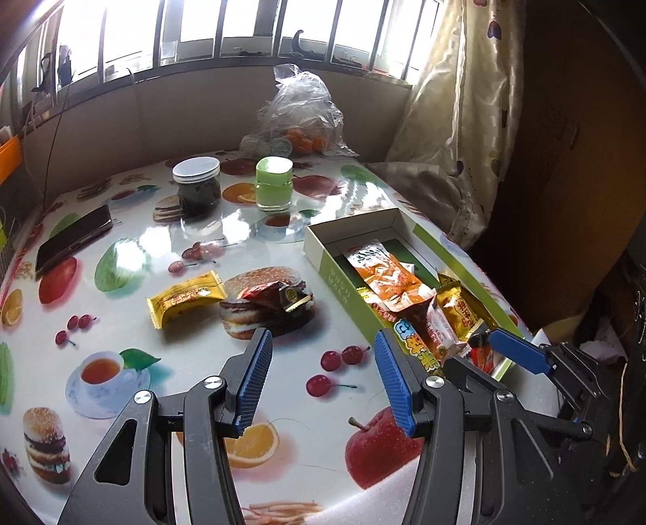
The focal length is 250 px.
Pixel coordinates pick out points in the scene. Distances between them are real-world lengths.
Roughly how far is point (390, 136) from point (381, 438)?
31.46 inches

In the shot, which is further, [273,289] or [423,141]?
[423,141]

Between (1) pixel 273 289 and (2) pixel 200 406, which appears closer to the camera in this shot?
(2) pixel 200 406

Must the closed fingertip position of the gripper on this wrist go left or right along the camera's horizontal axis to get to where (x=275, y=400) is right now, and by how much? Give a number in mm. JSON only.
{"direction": "left", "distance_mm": 36}

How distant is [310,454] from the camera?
0.484 feet

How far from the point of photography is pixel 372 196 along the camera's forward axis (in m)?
0.409

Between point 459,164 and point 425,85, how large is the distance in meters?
0.281

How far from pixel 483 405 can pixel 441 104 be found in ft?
2.693

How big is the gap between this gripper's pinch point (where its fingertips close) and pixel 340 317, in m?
0.108

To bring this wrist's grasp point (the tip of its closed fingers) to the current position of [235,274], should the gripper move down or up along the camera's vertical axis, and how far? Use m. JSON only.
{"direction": "up", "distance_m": 0.032}

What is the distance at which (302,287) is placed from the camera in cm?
25.5

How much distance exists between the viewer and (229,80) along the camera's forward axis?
1.320 ft

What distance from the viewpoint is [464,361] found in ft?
0.406

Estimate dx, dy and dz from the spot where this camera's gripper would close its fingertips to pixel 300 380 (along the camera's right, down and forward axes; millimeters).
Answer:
(-16, 54, 58)

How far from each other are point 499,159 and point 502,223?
1.055 feet

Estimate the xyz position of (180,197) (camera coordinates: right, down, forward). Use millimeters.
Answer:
(-201, -105, 303)

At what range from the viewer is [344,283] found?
22.8 centimetres

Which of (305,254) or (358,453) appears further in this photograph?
(305,254)

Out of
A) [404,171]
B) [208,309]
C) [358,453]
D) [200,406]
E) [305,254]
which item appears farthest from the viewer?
[404,171]

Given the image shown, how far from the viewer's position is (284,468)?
0.137 metres

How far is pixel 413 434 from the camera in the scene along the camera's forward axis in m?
0.062

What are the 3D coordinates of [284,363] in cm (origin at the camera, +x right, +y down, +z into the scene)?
(-3.1, 7.7, 19.6)

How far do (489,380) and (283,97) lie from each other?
0.507 meters

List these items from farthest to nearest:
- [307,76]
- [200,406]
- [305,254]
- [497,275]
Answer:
[497,275] > [307,76] > [305,254] > [200,406]

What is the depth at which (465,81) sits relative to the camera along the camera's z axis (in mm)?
440

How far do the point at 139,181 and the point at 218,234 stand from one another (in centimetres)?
26.6

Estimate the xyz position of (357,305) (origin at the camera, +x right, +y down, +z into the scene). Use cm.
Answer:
(3.3, 3.0, 22.0)
